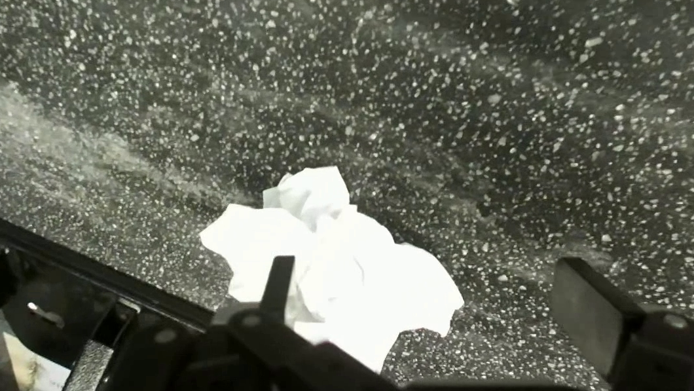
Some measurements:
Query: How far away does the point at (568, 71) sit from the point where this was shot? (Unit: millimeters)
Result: 188 millimeters
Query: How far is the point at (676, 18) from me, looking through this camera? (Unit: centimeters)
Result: 17.0 centimeters
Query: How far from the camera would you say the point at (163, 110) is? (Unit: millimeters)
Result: 256 millimeters
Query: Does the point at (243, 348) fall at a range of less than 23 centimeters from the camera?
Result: yes
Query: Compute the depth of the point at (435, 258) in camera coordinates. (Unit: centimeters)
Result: 25.3 centimeters
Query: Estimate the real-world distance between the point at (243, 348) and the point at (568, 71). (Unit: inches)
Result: 6.3 inches
